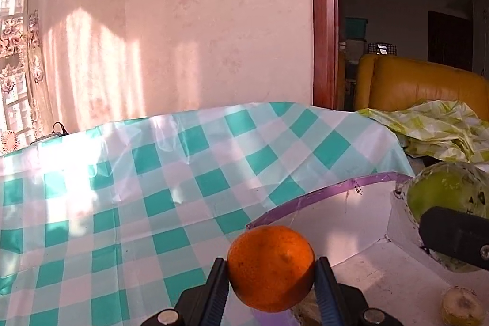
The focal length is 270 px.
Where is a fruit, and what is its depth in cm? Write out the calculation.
Location: (270, 259)
Edge pixels: (271, 225), (271, 312)
Size in pixels = 312 - 225 = 87 px
Real size: about 3.9 cm
Distance = focal length * real size / size in pixels = 270 * 3.9 / 87 = 12.1 cm
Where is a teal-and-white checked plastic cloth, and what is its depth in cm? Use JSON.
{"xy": [64, 236], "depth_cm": 40.8}
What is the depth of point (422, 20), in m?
3.333
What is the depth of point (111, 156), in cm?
50.0
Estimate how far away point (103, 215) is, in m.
0.466
